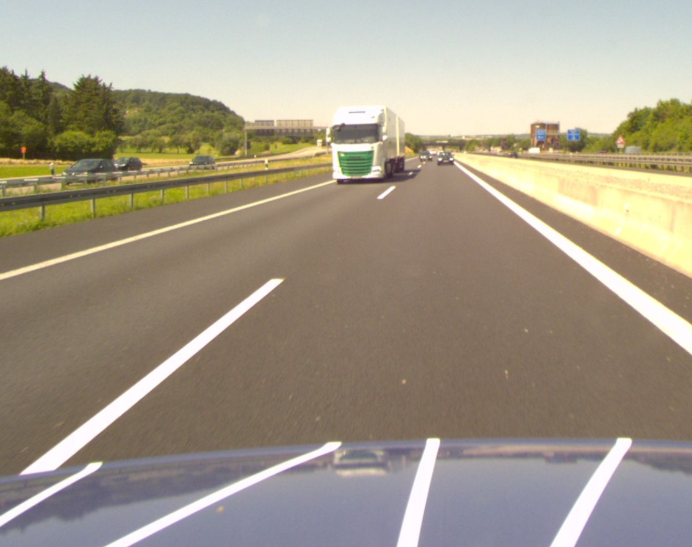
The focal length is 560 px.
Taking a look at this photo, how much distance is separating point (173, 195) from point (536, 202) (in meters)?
15.7

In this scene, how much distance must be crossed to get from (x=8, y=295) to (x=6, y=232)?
7.60 m

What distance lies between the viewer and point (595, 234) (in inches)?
377

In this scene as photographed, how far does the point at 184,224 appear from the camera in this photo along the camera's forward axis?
575 inches

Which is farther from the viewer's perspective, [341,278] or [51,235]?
[51,235]

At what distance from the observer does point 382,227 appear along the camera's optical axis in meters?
12.3

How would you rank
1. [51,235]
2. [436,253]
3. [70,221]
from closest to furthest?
[436,253], [51,235], [70,221]

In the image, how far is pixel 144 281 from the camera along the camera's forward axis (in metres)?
8.35

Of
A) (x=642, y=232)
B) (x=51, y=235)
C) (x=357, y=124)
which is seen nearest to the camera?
(x=642, y=232)

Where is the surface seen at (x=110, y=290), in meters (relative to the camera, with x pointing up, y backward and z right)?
(-0.13, -8.00, -2.92)

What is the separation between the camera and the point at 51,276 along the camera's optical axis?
9.09 metres

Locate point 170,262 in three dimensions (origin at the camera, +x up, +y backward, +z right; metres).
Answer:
(0.27, -9.81, -2.74)

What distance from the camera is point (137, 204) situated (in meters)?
21.1

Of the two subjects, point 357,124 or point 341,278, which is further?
point 357,124

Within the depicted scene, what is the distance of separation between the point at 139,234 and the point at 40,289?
5.20m

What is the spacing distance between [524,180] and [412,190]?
200 inches

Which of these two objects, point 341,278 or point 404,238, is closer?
point 341,278

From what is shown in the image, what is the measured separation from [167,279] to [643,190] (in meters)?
10.1

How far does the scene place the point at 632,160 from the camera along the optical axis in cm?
4916

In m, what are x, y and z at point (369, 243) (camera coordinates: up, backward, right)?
(0.57, -10.33, 0.50)

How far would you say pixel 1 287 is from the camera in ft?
28.2

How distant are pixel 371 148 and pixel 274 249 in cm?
1787

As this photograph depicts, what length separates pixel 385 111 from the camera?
28.9m
